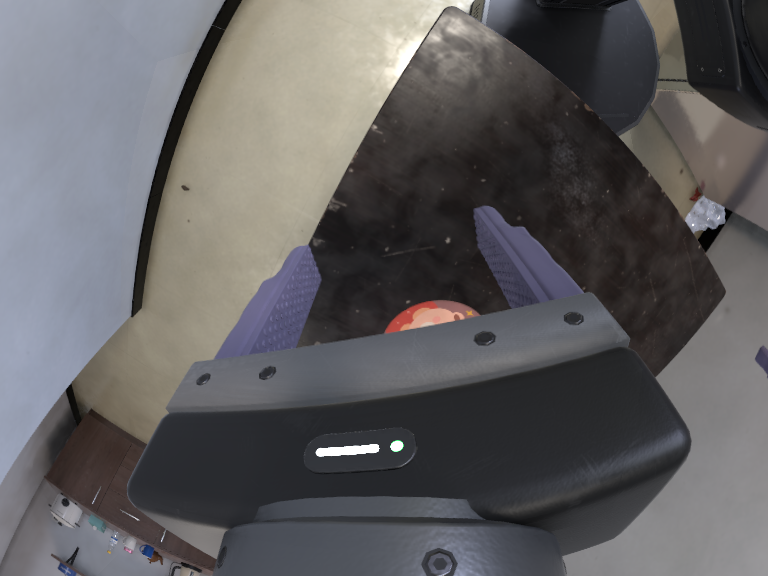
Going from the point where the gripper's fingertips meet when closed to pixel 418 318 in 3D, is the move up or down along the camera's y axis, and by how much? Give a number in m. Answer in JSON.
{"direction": "down", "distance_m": 0.065}

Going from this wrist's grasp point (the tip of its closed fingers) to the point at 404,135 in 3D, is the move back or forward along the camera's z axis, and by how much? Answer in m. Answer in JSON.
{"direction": "forward", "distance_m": 0.153}

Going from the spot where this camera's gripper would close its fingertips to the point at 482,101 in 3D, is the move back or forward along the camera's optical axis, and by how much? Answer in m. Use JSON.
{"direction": "forward", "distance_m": 0.130}

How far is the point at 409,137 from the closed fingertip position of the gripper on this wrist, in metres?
0.209

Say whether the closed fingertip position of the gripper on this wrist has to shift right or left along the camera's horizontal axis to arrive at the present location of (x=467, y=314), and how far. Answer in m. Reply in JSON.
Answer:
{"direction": "right", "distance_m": 0.109}

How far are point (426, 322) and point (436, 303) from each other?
1.30 inches

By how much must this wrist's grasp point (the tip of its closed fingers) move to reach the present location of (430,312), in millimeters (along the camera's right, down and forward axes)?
(57, 57, 263)

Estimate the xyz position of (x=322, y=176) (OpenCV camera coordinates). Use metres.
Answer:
(-0.209, -0.378, 1.082)

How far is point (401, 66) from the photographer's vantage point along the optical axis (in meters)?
0.893

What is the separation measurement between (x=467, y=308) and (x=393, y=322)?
0.337 ft

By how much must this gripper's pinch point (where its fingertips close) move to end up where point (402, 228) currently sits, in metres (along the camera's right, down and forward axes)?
(0.016, -0.047, 0.208)

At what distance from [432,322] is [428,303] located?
1.25 inches

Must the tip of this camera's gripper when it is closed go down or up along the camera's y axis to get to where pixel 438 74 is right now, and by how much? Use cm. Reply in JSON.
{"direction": "up", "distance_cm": 20.2}

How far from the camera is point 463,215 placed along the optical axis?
0.381 meters

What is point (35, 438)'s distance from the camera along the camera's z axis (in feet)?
4.398

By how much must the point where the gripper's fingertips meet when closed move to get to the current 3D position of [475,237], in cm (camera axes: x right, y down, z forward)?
(10.6, -3.8, 21.0)

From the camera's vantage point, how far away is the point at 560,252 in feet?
1.309

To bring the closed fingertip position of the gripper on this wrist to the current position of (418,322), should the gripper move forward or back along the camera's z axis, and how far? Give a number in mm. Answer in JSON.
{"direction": "forward", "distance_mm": 272}

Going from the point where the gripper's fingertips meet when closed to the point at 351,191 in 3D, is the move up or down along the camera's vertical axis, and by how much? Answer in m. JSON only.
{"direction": "up", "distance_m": 0.086}

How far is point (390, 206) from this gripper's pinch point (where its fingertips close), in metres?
0.207
